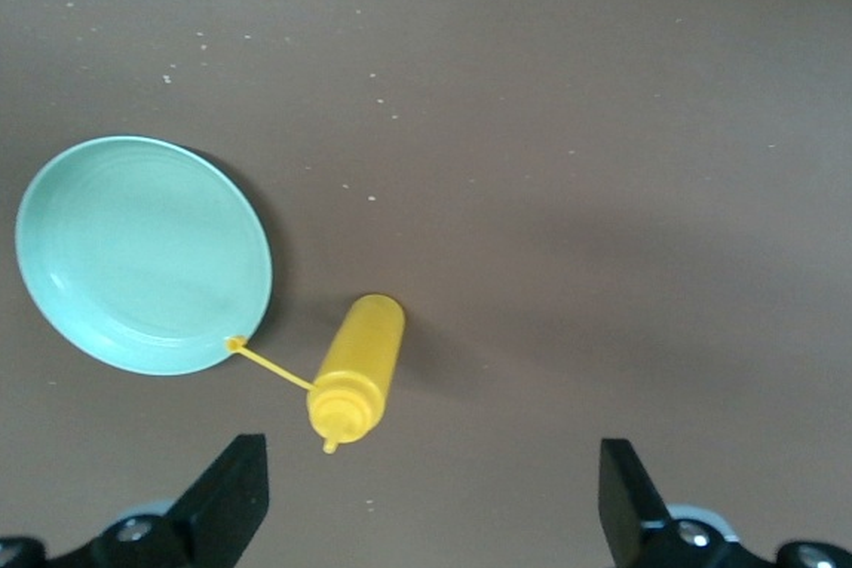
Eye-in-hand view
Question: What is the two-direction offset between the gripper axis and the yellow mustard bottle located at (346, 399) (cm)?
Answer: left 6.7 centimetres; down 5.7 centimetres

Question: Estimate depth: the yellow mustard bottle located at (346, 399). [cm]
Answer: 34.9 centimetres

